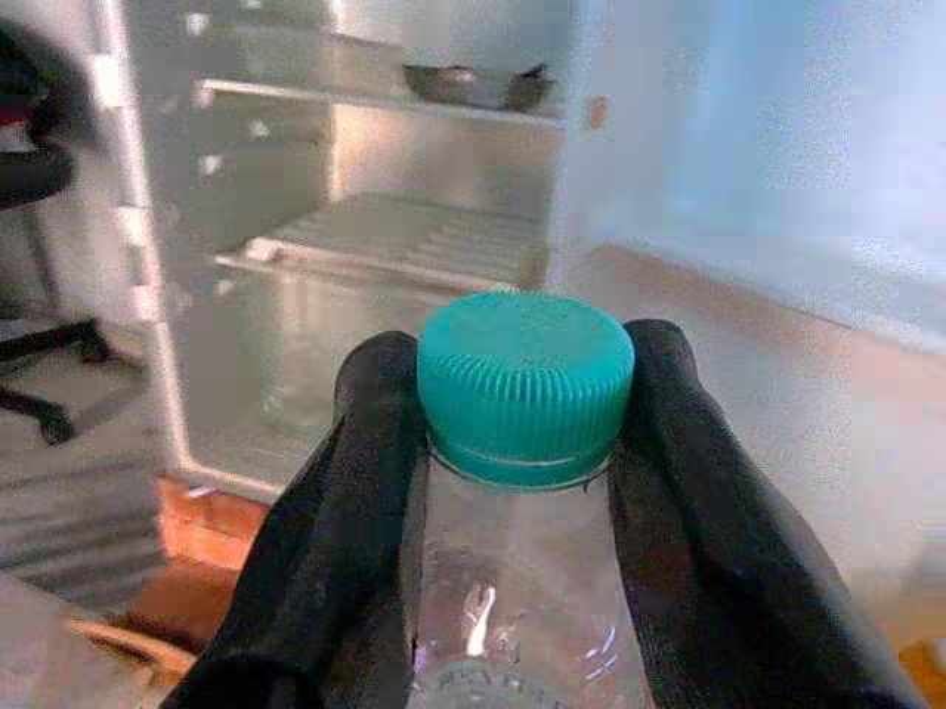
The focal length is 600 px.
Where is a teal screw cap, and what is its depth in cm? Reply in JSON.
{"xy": [526, 392], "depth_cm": 7.0}
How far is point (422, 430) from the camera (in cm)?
7.6
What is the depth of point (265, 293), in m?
0.653
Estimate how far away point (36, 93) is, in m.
0.952
